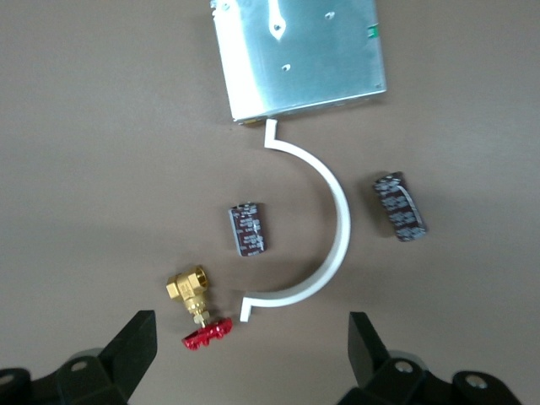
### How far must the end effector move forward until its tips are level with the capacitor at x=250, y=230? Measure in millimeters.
That'd be 146mm.

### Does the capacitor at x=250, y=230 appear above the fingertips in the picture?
Yes.

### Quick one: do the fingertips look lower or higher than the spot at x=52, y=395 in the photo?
The fingertips are higher in the photo.

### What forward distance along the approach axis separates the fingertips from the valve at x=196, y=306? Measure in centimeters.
That'd be 15.3cm.

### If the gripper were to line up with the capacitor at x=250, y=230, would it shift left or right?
Left, I think.

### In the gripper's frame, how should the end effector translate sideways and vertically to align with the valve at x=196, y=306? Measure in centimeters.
It's 6.5cm left and 5.1cm down in the gripper's frame.

